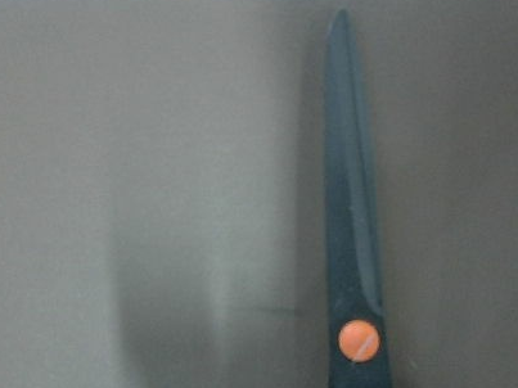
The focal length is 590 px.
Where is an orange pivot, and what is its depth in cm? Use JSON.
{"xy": [359, 337], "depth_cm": 14.9}
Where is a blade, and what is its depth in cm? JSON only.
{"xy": [359, 380], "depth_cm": 14.7}
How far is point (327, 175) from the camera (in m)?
0.15
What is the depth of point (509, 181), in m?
0.15
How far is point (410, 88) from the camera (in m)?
0.15
